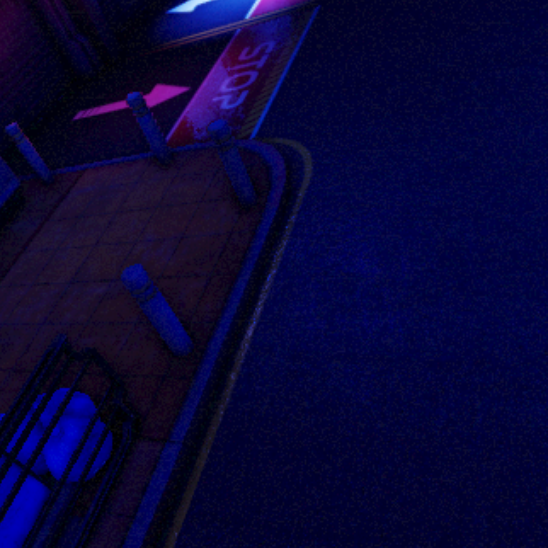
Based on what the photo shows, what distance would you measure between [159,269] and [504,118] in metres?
4.41

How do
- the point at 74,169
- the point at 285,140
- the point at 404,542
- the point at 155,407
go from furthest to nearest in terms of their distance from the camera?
the point at 74,169 → the point at 285,140 → the point at 155,407 → the point at 404,542

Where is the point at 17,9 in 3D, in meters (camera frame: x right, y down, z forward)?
(-5.57, -5.64, 12.20)

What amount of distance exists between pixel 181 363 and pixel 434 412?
2.38 m

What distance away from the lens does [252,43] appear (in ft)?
37.4

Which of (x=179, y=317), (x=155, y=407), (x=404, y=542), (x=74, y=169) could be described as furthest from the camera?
(x=74, y=169)

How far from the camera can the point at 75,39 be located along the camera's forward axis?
13.2 metres

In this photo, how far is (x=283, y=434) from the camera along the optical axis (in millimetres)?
4474

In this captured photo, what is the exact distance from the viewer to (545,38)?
7743 mm

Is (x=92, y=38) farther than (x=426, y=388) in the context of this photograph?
Yes

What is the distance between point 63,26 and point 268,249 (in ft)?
32.2

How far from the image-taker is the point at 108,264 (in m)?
6.93

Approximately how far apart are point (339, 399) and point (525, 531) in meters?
1.67

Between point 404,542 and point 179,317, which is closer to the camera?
point 404,542

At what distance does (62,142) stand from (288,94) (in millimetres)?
4956

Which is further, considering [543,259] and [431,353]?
[543,259]

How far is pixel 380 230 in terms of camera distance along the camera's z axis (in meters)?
5.99

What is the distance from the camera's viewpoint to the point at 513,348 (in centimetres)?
442

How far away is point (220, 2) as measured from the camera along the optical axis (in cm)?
1426

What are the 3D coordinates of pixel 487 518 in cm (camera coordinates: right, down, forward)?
(141, 163, 352)

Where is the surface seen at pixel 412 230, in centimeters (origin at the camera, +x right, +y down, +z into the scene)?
(143, -41, 583)

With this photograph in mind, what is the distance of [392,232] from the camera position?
5910mm

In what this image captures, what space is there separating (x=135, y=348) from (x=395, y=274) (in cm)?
275
